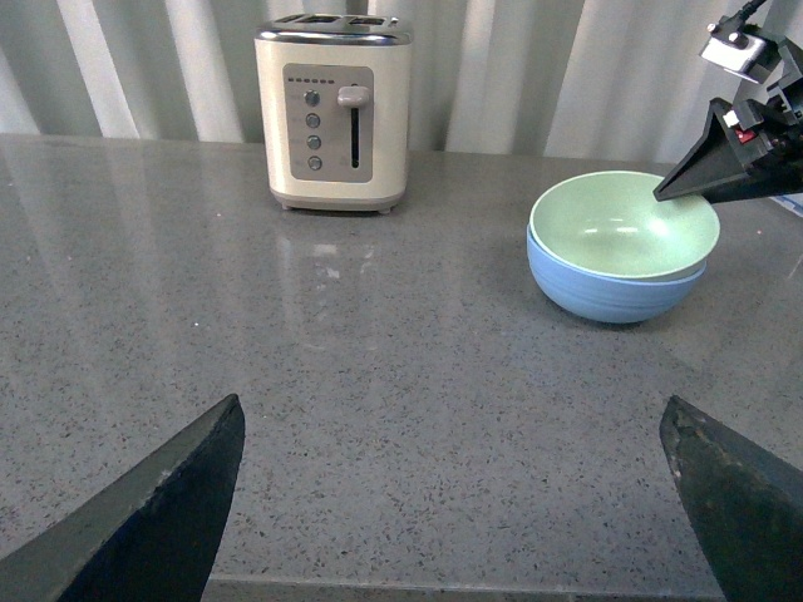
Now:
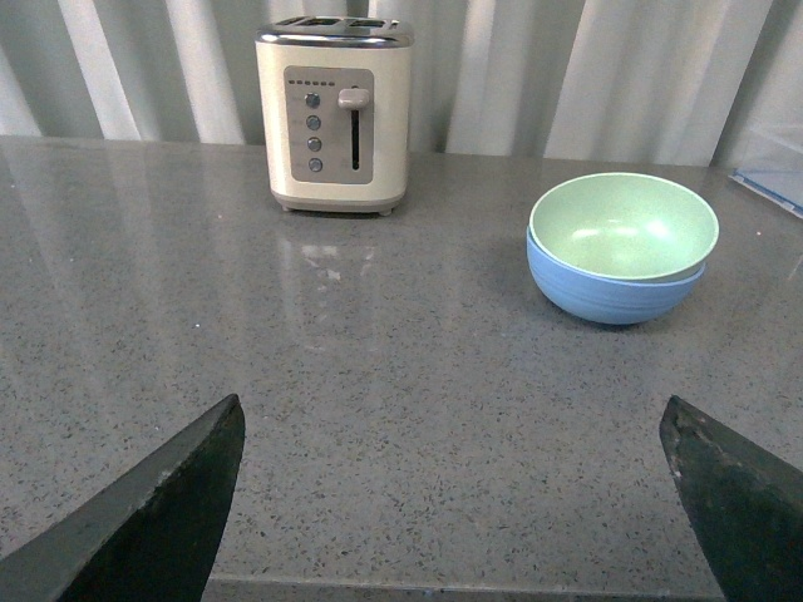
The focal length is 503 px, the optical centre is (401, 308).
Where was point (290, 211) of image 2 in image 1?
[289, 209]
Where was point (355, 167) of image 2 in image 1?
[355, 165]
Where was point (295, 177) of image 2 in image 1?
[294, 175]
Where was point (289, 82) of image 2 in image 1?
[288, 79]
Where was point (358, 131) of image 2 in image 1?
[357, 129]
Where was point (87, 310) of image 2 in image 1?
[85, 309]
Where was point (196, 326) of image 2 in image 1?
[195, 325]
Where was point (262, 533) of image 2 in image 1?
[262, 533]
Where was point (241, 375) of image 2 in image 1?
[240, 374]
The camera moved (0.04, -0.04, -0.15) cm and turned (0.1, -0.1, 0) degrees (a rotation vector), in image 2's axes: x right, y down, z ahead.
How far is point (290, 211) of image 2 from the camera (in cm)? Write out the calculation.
Match in image 1: (289, 209)
Lens distortion: small
Corrected for the turn = (289, 209) rotated by (-0.1, 0.1, 0) degrees = (290, 210)
Parallax in y = 210 - 211 = -1 px, too small to triangulate
Depth by eye ~ 56.5 cm
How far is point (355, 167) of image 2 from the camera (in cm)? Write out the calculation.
Match in image 1: (355, 165)
Lens distortion: small
Corrected for the turn = (355, 165) rotated by (-0.1, 0.1, 0) degrees = (356, 166)
Parallax in x = 356 - 355 = 1 px, too small to triangulate
Depth by eye ~ 51.1 cm
